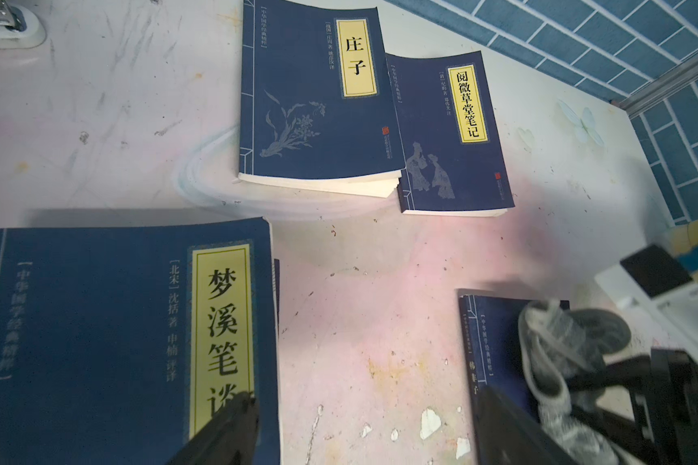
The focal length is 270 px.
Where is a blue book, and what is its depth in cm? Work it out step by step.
Location: (320, 140)
Opposite edges: (241, 91), (392, 96)
Size in the image = sqrt((392 - 241)**2 + (96 - 91)**2) = 151 px
Actual size ~ 12.6 cm
Distance from the camera = focal length * actual size / size in the image = 270 * 12.6 / 151 = 22.5 cm
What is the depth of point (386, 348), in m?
0.21
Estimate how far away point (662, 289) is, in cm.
18.6
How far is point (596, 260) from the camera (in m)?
0.37
